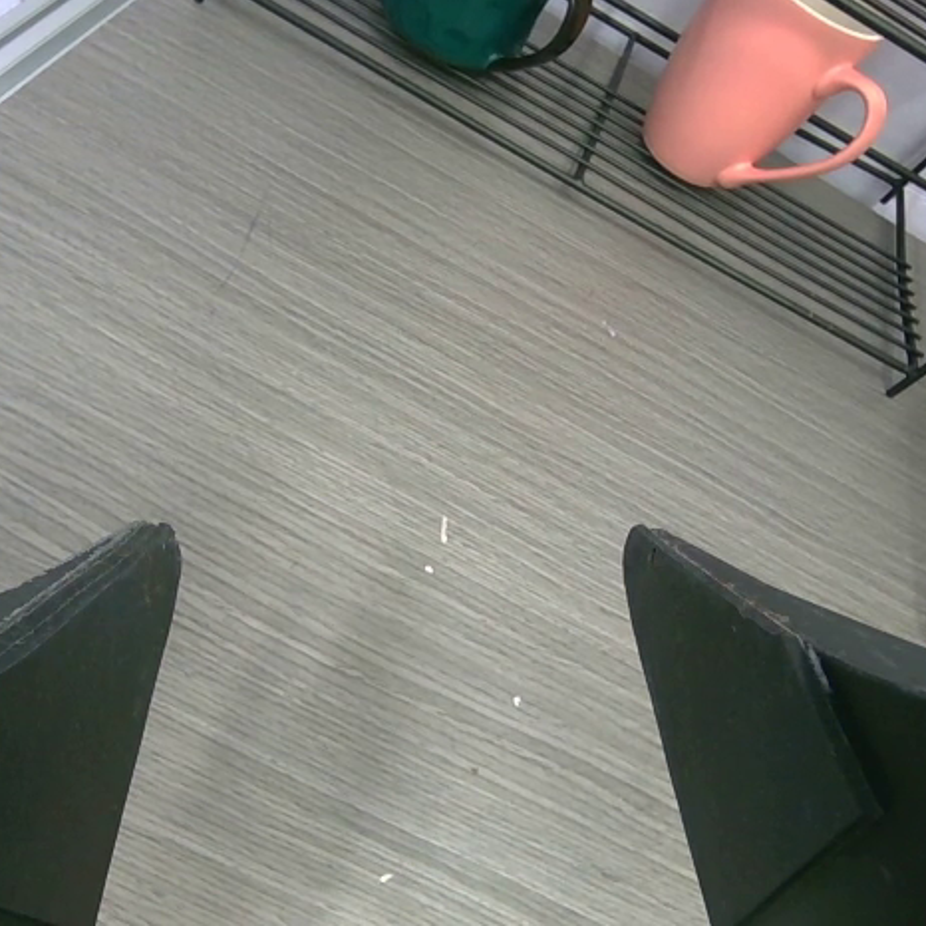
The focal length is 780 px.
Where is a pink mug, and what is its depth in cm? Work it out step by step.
Location: (766, 50)
Endpoints: (678, 45), (862, 152)
Apparent span = √((862 − 678)² + (152 − 45)²) = 213 px
Real span ≈ 10.2 cm
Distance from the camera = focal length × real span / apparent span = 780 × 10.2 / 213 = 37.4 cm
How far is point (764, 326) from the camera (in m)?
0.409
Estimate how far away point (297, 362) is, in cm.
30.6
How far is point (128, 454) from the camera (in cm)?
26.7
